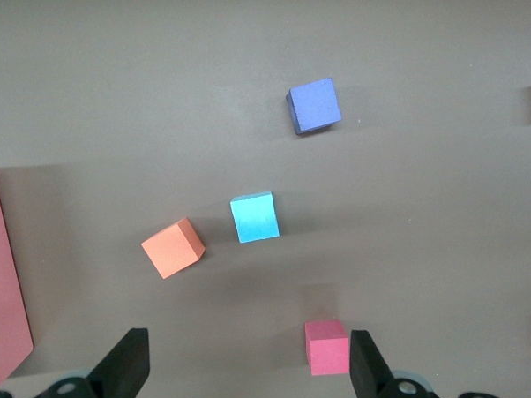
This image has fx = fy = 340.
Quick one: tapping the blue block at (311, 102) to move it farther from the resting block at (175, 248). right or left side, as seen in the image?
left
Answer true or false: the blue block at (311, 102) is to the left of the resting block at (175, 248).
false
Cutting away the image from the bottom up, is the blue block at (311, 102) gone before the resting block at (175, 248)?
no
